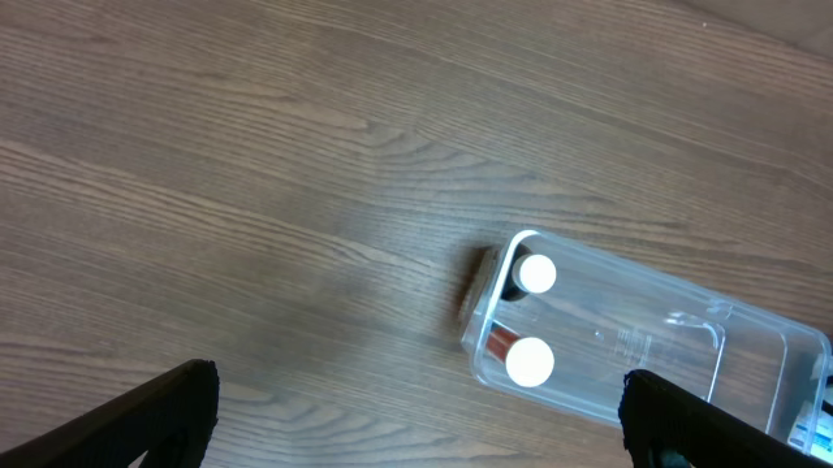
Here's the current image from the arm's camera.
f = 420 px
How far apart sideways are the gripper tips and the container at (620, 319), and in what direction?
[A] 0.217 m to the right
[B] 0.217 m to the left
A
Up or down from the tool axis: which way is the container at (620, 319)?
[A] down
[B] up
A
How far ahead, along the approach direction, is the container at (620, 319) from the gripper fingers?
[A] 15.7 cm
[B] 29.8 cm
B
